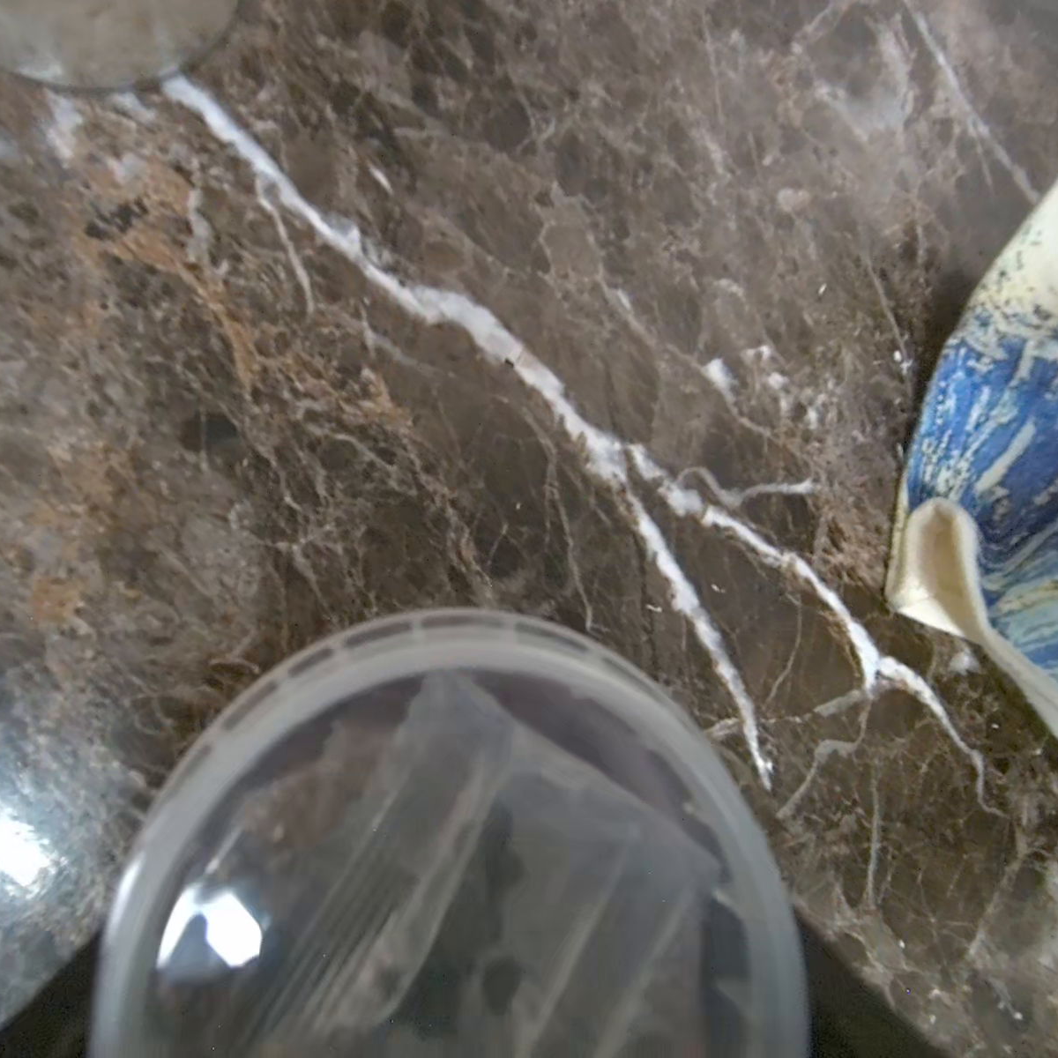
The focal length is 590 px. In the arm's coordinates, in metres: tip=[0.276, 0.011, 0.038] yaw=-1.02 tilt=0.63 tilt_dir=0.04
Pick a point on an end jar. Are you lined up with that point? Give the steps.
End jar: pixel (449, 853)
Spot straight below the gripper: (402, 797)
Error right in the picture ≈ -0.012 m, after correcting for the viewing angle (in raw pixels, the point is right of the landing spot)
Error up in the picture ≈ 0.017 m, after correcting for the viewing angle (in raw pixels, the point is below the landing spot)
Picture right, in the arm's axes = (cos(yaw), sin(yaw)) = (cos(-1.02), sin(-1.02)) = (0.523, -0.852)
Picture up, in the arm's axes = (-sin(yaw), cos(yaw)) = (0.852, 0.523)
Move = error right × picture right + error up × picture up = -0.012 × (0.523, -0.852) + 0.017 × (0.852, 0.523) = (0.008, 0.019) m
Goal = tip + move = (0.276, 0.011) + (0.008, 0.019) = (0.284, 0.030) m
Length of the move = √(0.008² + 0.019²) = 0.021 m
Lined up (within 0.02 m)? 0.021 ≥ 0.02, so no
